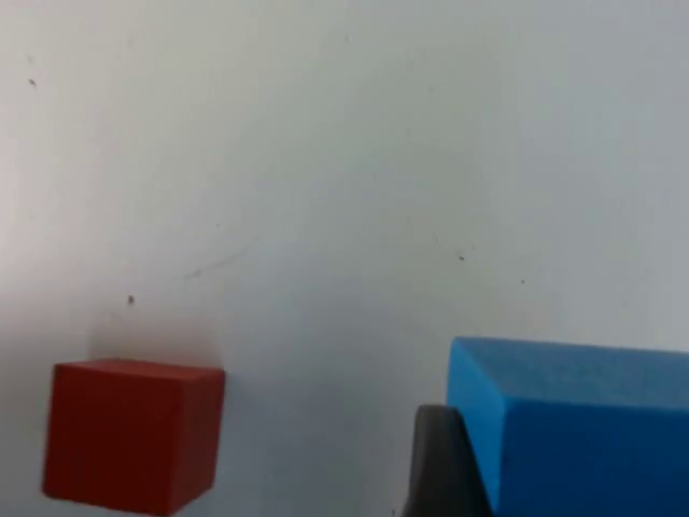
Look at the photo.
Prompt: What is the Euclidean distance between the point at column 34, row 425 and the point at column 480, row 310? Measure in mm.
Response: about 202 mm

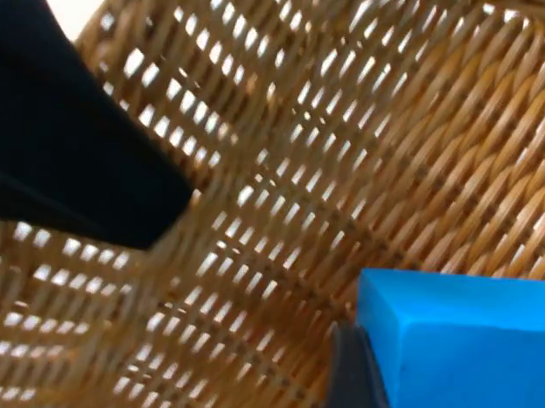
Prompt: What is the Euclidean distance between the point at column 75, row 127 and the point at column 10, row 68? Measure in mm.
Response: about 17 mm

